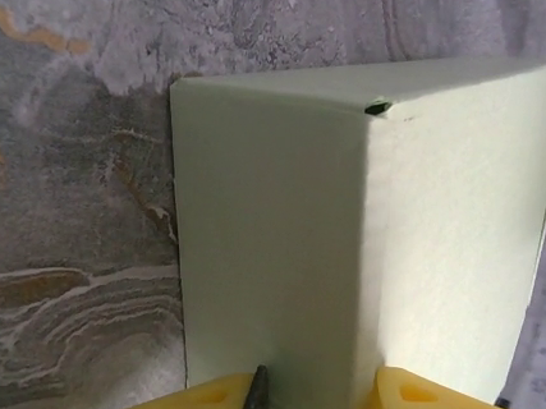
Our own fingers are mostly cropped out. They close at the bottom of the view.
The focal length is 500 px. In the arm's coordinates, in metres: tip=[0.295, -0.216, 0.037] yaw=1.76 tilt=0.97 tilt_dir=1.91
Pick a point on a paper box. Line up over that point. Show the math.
Paper box: at (270, 221)
Where the gripper would land: (211, 352)
Offset right in the picture ~ -0.005 m (as if seen from straight overhead; perspective puts the point's pixel right of the landing spot)
Offset up in the picture ~ 0.036 m
Picture right, in the arm's axes = (cos(yaw), sin(yaw)) = (cos(1.76), sin(1.76)) = (-0.188, 0.982)
Picture up, in the arm's axes = (-sin(yaw), cos(yaw)) = (-0.982, -0.188)
Move = offset right * picture right + offset up * picture up = -0.005 * (-0.188, 0.982) + 0.036 * (-0.982, -0.188) = (-0.034, -0.012) m
New position = tip + move = (0.295, -0.216) + (-0.034, -0.012) = (0.261, -0.228) m
Length of the move = sqrt((-0.034)**2 + (-0.012)**2) = 0.036 m
Lined up to begin with (within 0.02 m)? 0.036 >= 0.02, so no
